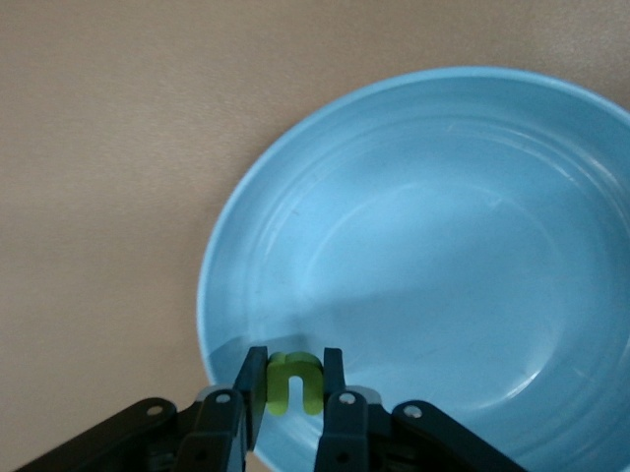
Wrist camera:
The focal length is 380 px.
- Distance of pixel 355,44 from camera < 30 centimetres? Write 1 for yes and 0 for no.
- 1
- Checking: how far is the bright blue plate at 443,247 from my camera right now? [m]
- That's 0.162 metres.
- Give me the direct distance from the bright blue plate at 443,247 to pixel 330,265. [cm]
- The distance is about 4.9 centimetres.
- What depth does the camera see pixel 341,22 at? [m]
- Maybe 0.149 metres.
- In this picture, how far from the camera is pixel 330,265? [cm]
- Maybe 16.8 centimetres.
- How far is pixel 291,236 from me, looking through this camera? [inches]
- Pixel 291,236 sits about 6.4 inches away.
